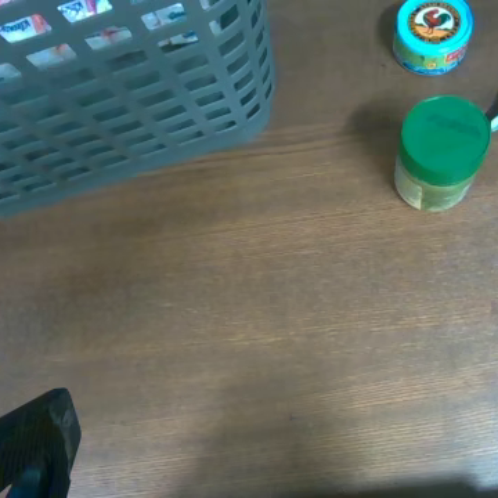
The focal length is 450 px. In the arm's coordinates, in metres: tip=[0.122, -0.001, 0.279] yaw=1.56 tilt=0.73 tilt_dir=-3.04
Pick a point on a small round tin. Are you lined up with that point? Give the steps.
Small round tin: pixel (435, 22)
Spot straight below the gripper: (348, 393)
Gap right in the picture: about 0.091 m
Gap up in the picture: about 0.338 m
Picture right, in the arm's axes = (cos(yaw), sin(yaw)) = (cos(1.56), sin(1.56)) = (0.011, 1.000)
Picture up, in the arm's axes = (-sin(yaw), cos(yaw)) = (-1.000, 0.011)
Move = gap right * picture right + gap up * picture up = 0.091 * (0.011, 1.000) + 0.338 * (-1.000, 0.011) = (-0.337, 0.095) m
Target = tip + move = (0.122, -0.001) + (-0.337, 0.095) = (-0.215, 0.094) m
Distance to move = sqrt((-0.337)^2 + 0.095^2) = 0.350 m
Lined up (within 0.02 m)? 0.350 >= 0.02, so no
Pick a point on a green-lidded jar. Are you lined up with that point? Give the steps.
Green-lidded jar: pixel (444, 136)
Spot straight below the gripper: (348, 393)
Gap right in the picture: about 0.078 m
Gap up in the picture: about 0.186 m
Picture right, in the arm's axes = (cos(yaw), sin(yaw)) = (cos(1.56), sin(1.56)) = (0.011, 1.000)
Picture up, in the arm's axes = (-sin(yaw), cos(yaw)) = (-1.000, 0.011)
Move = gap right * picture right + gap up * picture up = 0.078 * (0.011, 1.000) + 0.186 * (-1.000, 0.011) = (-0.185, 0.080) m
Target = tip + move = (0.122, -0.001) + (-0.185, 0.080) = (-0.063, 0.079) m
Distance to move = sqrt((-0.185)^2 + 0.080^2) = 0.202 m
Lined up (within 0.02 m)? 0.202 >= 0.02, so no
